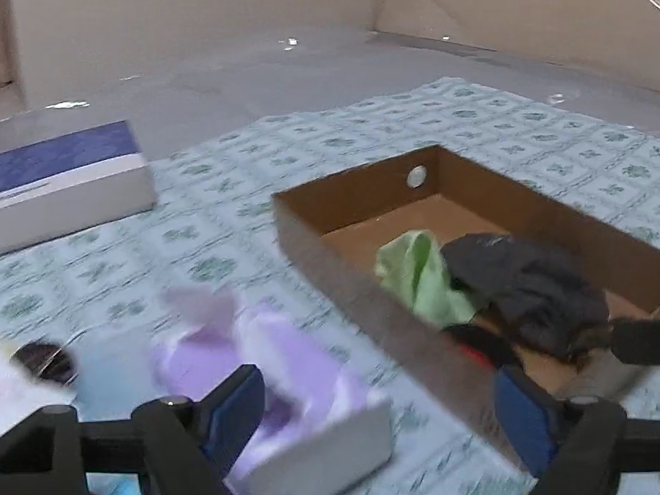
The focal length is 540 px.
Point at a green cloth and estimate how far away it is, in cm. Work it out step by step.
Pixel: (410, 264)
Edges: (395, 239), (445, 327)
Size in pixels = sqrt((445 - 395)^2 + (327 - 239)^2) = 101 px
Real size ≈ 8.5 cm
Depth = focal length * real size / size in pixels = 540 * 8.5 / 101 = 45.4 cm
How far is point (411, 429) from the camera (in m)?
0.35
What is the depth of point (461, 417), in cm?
35.1
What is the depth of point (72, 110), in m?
1.10
